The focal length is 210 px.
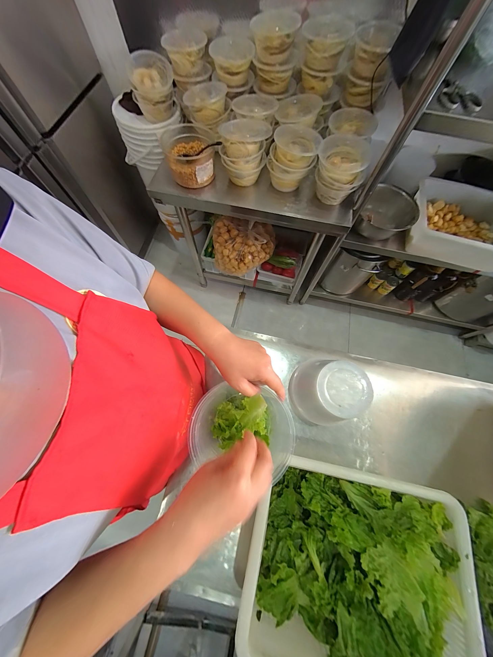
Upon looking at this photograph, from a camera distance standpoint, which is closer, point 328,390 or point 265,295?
point 328,390

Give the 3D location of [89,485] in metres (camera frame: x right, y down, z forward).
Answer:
(-0.159, 0.160, 0.215)

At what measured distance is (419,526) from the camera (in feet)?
1.198

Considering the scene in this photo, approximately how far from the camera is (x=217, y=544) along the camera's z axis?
0.470 m

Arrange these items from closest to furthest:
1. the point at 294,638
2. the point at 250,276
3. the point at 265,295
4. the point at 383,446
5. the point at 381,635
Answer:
the point at 381,635, the point at 294,638, the point at 383,446, the point at 250,276, the point at 265,295

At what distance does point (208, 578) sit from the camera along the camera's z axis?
443 millimetres

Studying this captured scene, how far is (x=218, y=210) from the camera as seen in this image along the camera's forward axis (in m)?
0.867

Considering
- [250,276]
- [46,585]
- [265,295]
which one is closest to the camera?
[46,585]

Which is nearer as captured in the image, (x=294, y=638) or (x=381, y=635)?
(x=381, y=635)

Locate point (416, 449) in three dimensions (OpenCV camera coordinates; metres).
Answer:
(0.451, 0.322, 0.561)

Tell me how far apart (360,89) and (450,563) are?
1.405 m

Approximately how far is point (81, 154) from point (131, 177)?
11.46 inches

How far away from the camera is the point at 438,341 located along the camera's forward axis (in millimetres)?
1572

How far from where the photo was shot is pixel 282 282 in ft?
4.663

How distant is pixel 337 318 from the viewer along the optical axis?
1.537 m

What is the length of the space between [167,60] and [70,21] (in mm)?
462

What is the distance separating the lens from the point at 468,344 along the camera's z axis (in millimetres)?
1580

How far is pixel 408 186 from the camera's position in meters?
1.005

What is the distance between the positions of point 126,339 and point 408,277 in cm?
161.4

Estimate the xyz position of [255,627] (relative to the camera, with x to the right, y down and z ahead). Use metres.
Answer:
(0.015, 0.517, 0.364)

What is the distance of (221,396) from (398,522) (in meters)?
0.402

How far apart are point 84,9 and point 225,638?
2.932m

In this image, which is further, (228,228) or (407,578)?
(228,228)
